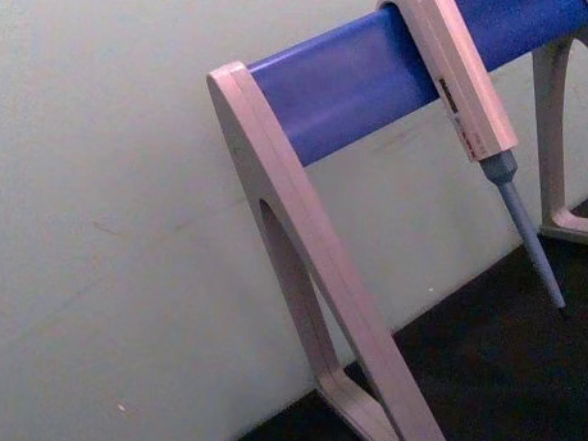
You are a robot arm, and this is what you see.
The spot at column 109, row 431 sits 39 centimeters from the camera.
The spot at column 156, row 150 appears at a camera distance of 36 centimeters.
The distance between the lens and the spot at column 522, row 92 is 45 centimeters.
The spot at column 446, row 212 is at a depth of 45 centimeters.
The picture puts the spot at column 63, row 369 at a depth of 37 centimeters.
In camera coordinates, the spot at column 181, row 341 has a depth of 40 centimeters.
